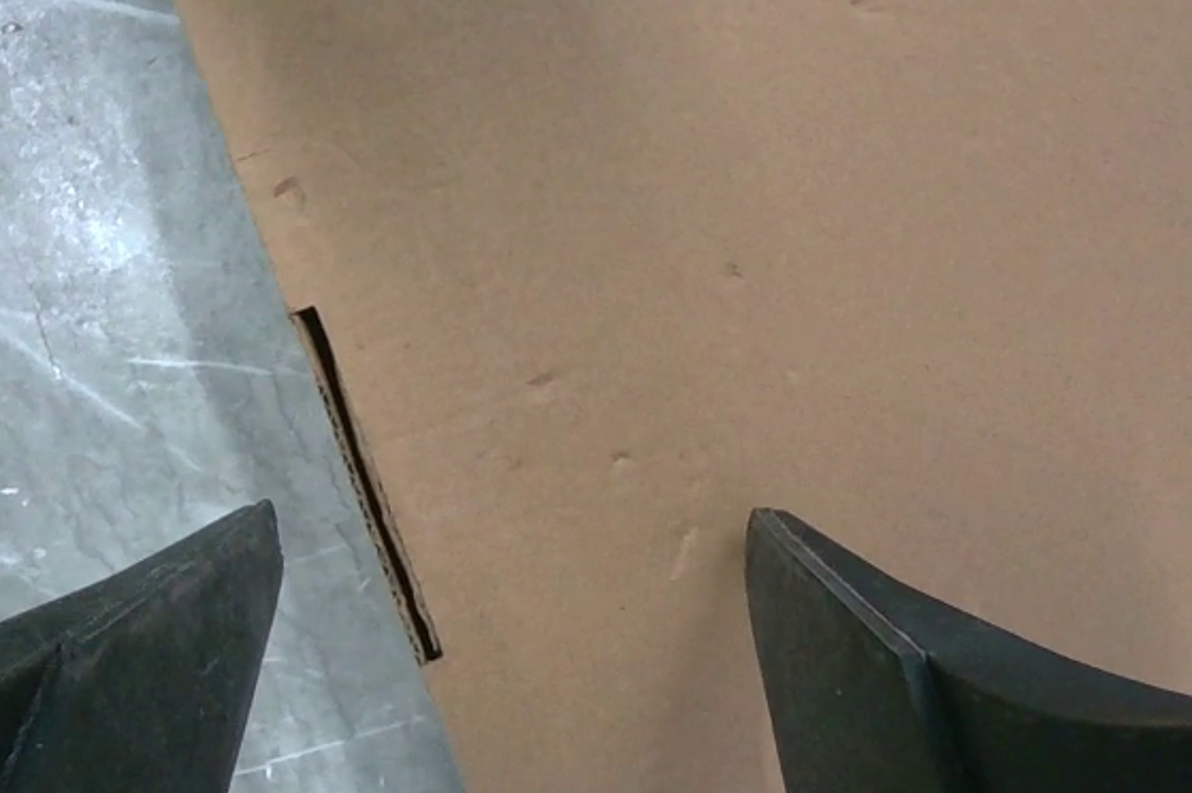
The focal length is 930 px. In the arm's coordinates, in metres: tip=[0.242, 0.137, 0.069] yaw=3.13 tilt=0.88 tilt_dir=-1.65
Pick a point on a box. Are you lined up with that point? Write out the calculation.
Box: at (873, 220)
Where the gripper would land if it went straight down: (512, 533)
Error right in the picture ~ 0.060 m
Error up in the picture ~ 0.052 m
Picture right, in the arm's axes = (cos(yaw), sin(yaw)) = (cos(3.13), sin(3.13)) = (-1.000, 0.012)
Picture up, in the arm's axes = (-sin(yaw), cos(yaw)) = (-0.012, -1.000)
Move = error right * picture right + error up * picture up = 0.060 * (-1.000, 0.012) + 0.052 * (-0.012, -1.000) = (-0.061, -0.051) m
New position = tip + move = (0.242, 0.137) + (-0.061, -0.051) = (0.181, 0.086) m
Distance to move = sqrt((-0.061)**2 + (-0.051)**2) = 0.080 m
Lined up (within 0.02 m)? 0.080 >= 0.02, so no
